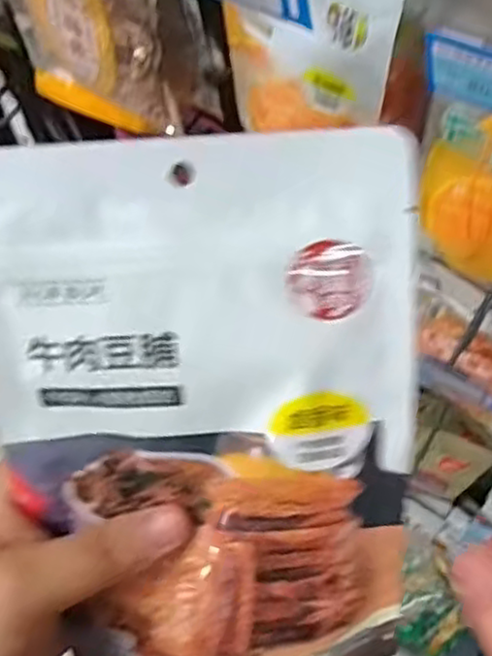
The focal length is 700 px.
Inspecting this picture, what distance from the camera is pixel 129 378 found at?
26.2 centimetres

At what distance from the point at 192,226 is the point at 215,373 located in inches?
2.05

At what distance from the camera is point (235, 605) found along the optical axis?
0.901 feet

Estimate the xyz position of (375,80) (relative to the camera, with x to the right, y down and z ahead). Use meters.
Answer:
(0.083, -0.158, 0.450)

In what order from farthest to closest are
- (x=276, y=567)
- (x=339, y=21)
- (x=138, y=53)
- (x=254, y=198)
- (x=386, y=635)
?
(x=138, y=53) → (x=339, y=21) → (x=386, y=635) → (x=276, y=567) → (x=254, y=198)

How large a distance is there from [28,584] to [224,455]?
0.082 metres

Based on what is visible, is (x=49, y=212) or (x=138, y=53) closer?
(x=49, y=212)

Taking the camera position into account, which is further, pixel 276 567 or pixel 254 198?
pixel 276 567

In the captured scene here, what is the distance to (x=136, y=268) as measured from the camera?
0.827 ft

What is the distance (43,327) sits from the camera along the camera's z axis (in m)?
0.263

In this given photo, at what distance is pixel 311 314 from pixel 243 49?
36.9cm

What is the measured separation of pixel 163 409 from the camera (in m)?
0.264

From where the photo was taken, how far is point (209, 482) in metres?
0.272

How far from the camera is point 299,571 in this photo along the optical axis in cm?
27.3

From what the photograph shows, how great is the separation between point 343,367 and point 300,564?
0.271 feet

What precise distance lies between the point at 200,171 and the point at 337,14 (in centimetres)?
24.5

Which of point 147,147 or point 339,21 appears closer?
point 147,147

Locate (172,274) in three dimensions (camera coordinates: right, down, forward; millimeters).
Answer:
(-25, -18, 250)

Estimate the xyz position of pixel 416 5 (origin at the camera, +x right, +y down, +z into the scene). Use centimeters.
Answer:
(11.6, -21.7, 47.4)

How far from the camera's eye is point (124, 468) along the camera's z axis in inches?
10.96

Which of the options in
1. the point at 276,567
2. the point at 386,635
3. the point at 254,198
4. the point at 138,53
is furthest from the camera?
the point at 138,53

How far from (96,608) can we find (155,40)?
0.431m

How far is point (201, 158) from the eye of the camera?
0.798 ft
